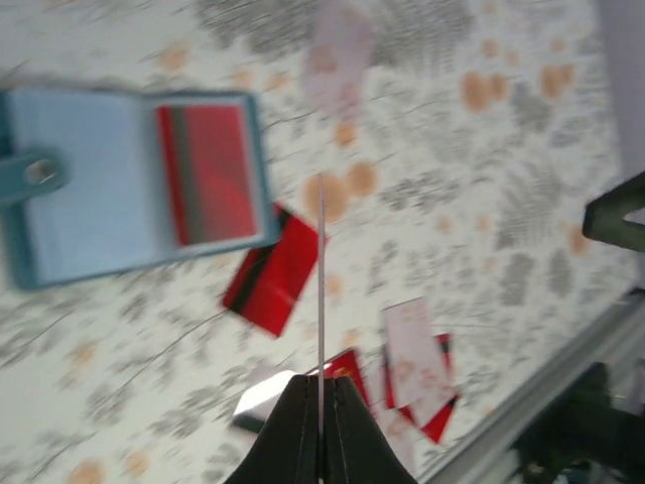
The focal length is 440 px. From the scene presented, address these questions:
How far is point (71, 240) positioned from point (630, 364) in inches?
28.36

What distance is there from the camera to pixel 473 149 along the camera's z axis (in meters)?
0.44

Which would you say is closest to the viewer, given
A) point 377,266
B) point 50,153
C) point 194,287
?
point 50,153

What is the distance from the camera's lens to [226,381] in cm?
29.0

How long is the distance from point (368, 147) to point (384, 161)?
2.0 cm

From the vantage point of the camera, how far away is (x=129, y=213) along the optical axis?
0.792ft

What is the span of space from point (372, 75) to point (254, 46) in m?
0.11

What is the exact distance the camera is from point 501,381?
461 millimetres

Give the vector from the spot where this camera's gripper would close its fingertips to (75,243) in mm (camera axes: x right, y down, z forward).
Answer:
(-128, -33, 127)

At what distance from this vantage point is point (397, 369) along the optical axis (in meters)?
0.37

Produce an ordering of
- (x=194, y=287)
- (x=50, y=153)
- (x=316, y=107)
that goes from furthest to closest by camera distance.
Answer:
(x=316, y=107), (x=194, y=287), (x=50, y=153)

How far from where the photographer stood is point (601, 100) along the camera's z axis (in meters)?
0.59

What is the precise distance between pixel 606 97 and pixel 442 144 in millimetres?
347

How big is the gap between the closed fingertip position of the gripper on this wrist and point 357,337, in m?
0.26

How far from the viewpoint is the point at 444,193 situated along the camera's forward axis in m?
0.41

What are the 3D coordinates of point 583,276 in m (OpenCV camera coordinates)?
(0.333, 0.045, 0.560)

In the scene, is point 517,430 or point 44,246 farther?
point 517,430

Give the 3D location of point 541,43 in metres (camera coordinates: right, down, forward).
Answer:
(0.255, -0.231, 0.508)

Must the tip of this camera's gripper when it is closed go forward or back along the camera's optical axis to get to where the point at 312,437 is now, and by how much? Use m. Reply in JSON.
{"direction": "back", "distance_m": 0.026}

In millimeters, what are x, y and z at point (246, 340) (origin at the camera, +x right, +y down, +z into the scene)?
(-52, 68, 299)

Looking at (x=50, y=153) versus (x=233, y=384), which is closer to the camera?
(x=50, y=153)

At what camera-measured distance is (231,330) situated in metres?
0.29

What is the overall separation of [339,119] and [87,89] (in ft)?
0.58

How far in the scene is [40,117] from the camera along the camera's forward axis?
0.695 ft

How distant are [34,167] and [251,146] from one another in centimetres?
12.7

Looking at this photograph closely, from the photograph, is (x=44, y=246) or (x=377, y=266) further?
(x=377, y=266)

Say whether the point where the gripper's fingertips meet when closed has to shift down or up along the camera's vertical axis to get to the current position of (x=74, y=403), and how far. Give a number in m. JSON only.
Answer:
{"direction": "down", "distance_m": 0.056}
